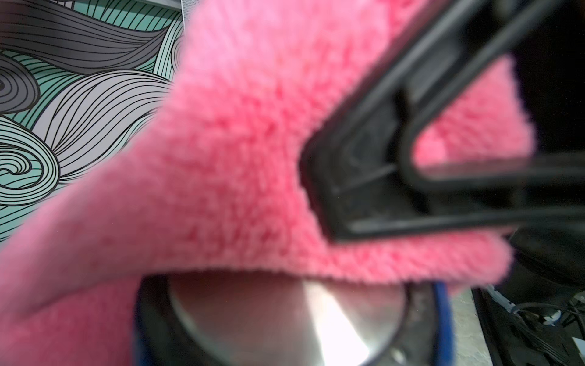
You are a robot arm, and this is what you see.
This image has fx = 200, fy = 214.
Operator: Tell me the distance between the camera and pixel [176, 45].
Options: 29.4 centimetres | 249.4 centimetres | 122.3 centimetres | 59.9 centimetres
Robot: 59.9 centimetres
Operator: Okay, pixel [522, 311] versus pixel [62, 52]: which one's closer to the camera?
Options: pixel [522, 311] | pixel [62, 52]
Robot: pixel [522, 311]
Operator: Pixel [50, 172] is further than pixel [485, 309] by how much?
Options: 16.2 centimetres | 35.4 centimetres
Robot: 16.2 centimetres
